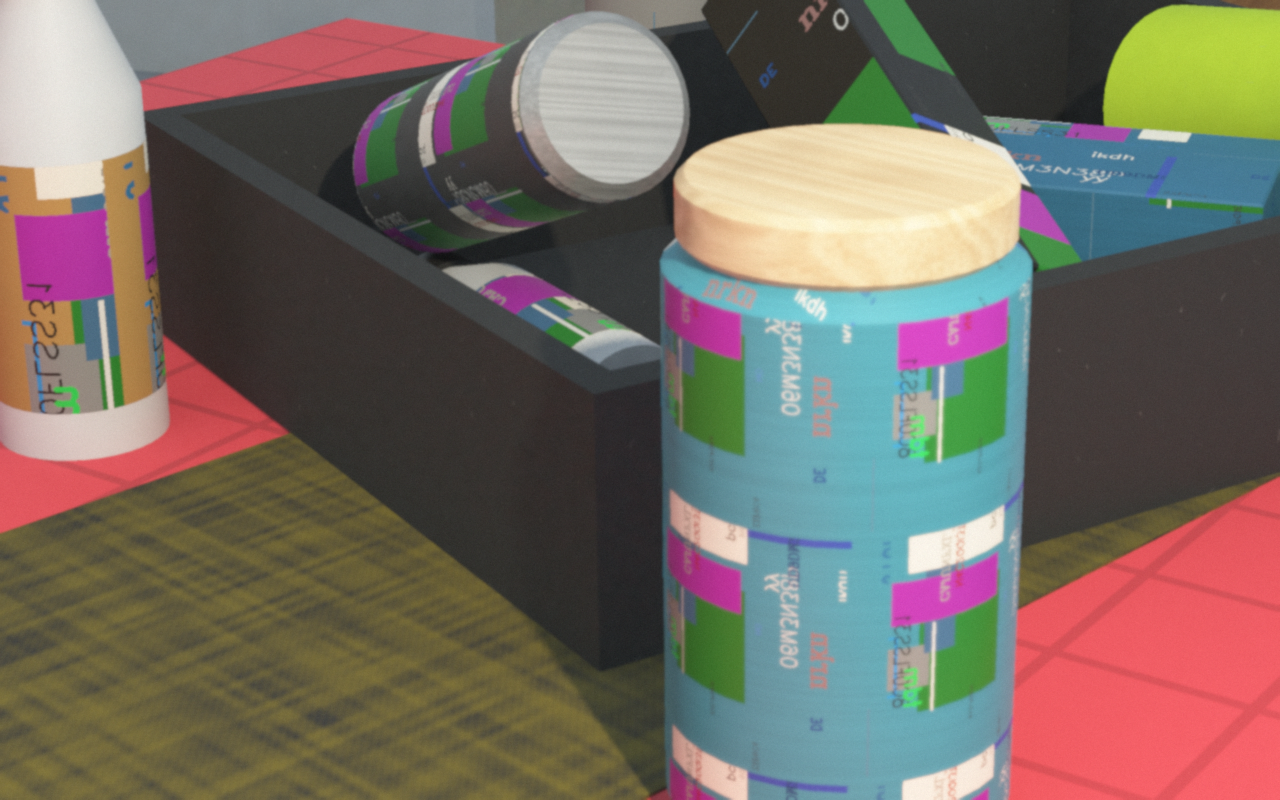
<question>what is distance of the can @ <524, 135> to the camera</question>
<answer>approximately 730mm</answer>
<question>From the viewpoint of this shot, is pixel <857, 108> under 500mm away? Return a boolean.</question>
<answer>false</answer>
<question>Compute the depth difference, pixel <1109, 562> minus the jar @ <842, 466>.</question>
<answer>approximately 190mm</answer>
